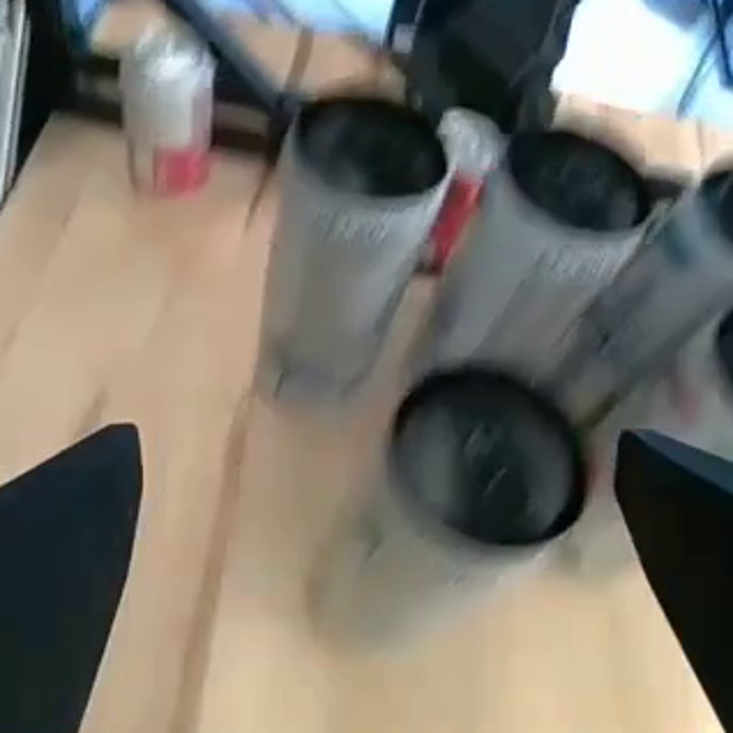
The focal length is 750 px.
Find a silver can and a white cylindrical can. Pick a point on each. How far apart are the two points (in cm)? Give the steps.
Silver can: pixel (469, 508), depth ≈ 21.6 cm
White cylindrical can: pixel (568, 201), depth ≈ 24.5 cm
Offset across the image ≈ 10.1 cm
Depth offset = 24.5 - 21.6 = 2.9 cm
Straight-line distance = √(offset across the image² + depth offset²) = √(10.1² + 2.9²) = 10.5 cm
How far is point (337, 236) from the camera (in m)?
0.245
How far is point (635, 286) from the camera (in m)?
0.287
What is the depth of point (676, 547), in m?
0.092
